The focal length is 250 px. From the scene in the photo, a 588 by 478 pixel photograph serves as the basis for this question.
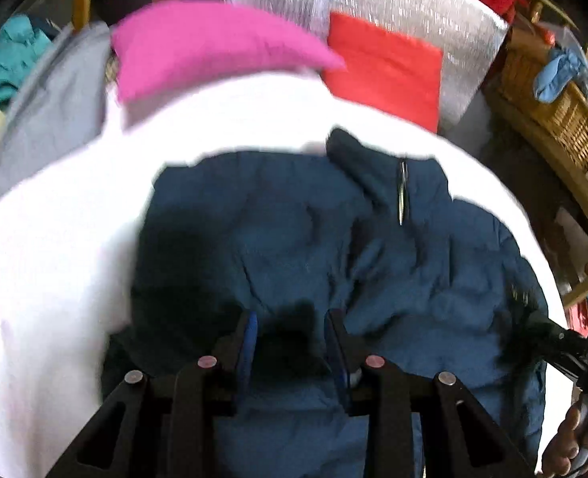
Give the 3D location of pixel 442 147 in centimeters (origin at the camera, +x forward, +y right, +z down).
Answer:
(54.3, 40.2, -25.3)

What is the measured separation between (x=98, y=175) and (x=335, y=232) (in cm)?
29.3

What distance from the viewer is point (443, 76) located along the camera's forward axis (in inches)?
24.67

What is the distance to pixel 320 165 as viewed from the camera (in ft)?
0.875

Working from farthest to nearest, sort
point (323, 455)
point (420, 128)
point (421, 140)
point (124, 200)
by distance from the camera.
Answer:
point (420, 128) > point (421, 140) > point (124, 200) > point (323, 455)

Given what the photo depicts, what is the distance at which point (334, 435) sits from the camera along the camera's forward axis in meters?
0.106

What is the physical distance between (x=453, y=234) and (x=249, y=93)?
14.86 inches

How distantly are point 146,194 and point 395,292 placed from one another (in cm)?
24.2

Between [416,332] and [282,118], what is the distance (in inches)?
14.20

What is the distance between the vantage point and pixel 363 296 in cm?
14.1

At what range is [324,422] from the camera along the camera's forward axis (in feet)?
0.367

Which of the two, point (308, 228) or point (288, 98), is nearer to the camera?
point (308, 228)

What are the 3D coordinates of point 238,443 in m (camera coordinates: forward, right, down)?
(0.098, -0.031, 0.113)

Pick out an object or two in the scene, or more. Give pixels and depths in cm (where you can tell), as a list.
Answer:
- dark blue padded jacket [308,243]: 16.4 cm
- pink folded garment [208,47]: 25.7 cm
- teal cloth [5,62]
- wicker basket [549,102]

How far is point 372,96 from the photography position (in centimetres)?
56.1

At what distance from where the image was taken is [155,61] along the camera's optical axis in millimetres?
227

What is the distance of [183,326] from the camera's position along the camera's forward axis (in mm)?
123

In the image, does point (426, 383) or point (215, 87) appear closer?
point (426, 383)
